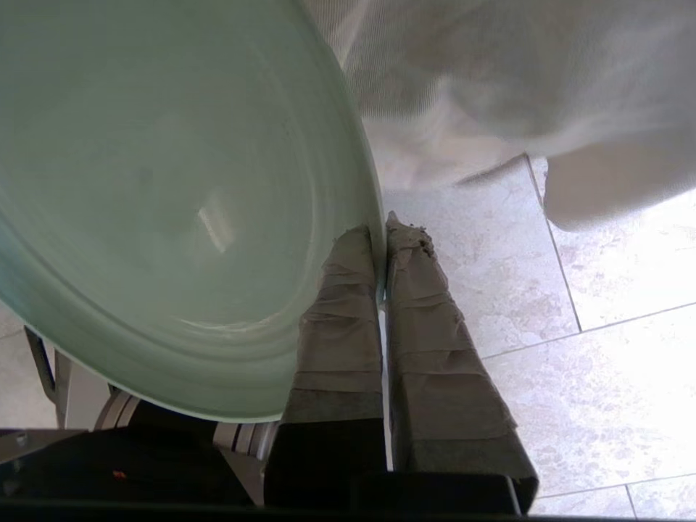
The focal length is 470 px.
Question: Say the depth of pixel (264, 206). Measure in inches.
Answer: 7.0 inches

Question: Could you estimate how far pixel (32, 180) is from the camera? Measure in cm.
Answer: 19.4 centimeters

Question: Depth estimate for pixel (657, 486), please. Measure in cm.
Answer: 82.1 centimeters

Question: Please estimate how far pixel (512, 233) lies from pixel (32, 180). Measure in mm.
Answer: 616 millimeters

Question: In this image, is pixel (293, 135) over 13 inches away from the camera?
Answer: nope

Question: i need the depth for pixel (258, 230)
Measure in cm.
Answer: 18.5 centimeters

